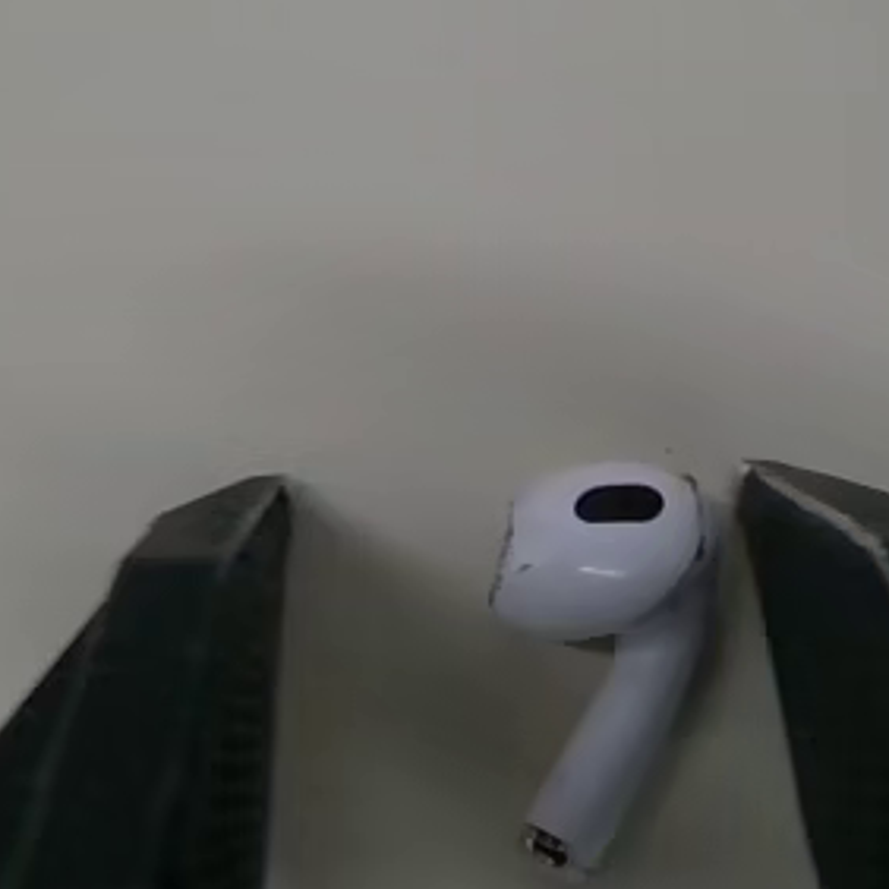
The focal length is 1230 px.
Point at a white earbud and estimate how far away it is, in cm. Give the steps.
Position in the image: (613, 550)
Endpoints: (588, 872), (611, 466)
Apparent size = √((611 − 588)² + (872 − 466)²) = 407 px
Real size ≈ 3.2 cm
Depth = focal length × real size ÷ apparent size = 1230 × 3.2 ÷ 407 = 9.7 cm
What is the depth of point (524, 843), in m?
0.094
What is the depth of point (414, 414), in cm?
11.0
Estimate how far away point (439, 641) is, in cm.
10.3
